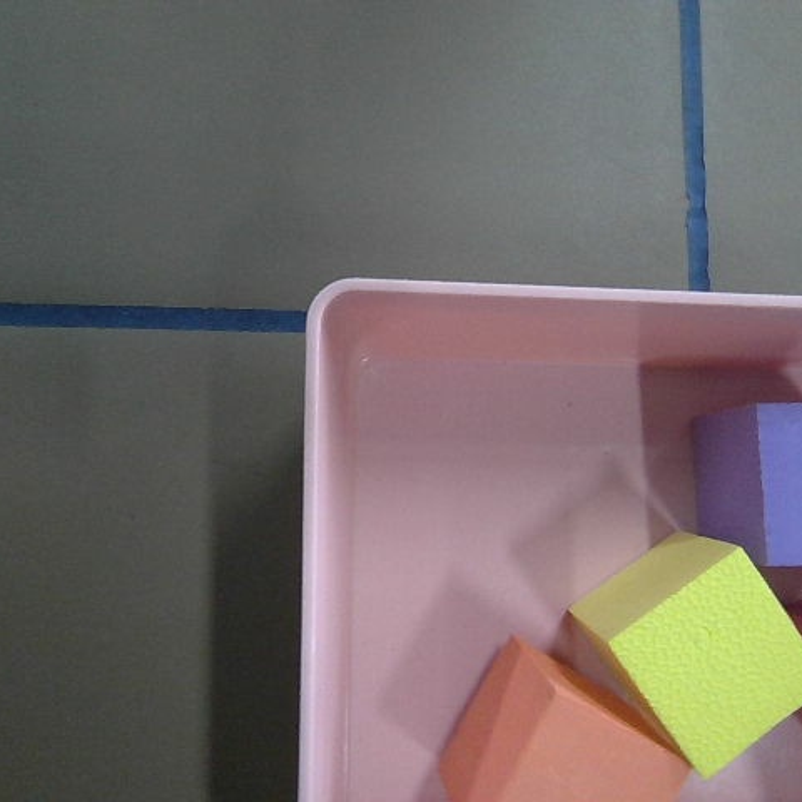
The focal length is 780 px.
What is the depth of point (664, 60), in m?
0.368
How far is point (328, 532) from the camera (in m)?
0.266
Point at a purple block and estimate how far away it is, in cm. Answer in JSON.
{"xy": [801, 483], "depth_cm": 29.4}
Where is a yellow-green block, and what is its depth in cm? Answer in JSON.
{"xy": [690, 627], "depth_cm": 28.3}
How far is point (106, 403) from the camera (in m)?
0.336
